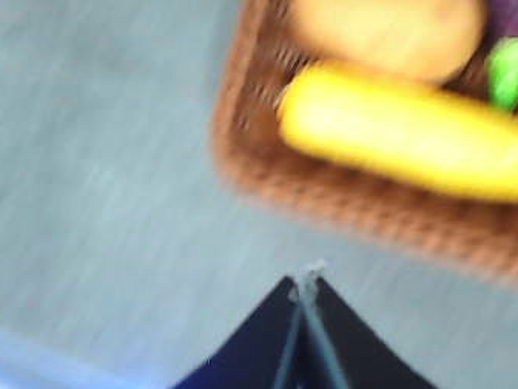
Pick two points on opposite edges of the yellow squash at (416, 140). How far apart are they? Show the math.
Actual size ≈ 4.8 cm
Endpoints: (405, 181), (432, 86)
Apparent size = √((432 - 405)² + (181 - 86)²) = 99 px
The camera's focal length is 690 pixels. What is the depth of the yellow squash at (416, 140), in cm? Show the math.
Distance = focal length × actual size / apparent size = 690 × 4.8 / 99 = 33.5 cm
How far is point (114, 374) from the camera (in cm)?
41.3
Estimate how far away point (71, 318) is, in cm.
42.5
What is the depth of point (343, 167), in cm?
35.0
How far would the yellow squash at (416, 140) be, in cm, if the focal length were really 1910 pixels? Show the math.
Distance = focal length × actual size / apparent size = 1910 × 4.8 / 99 = 92.6 cm
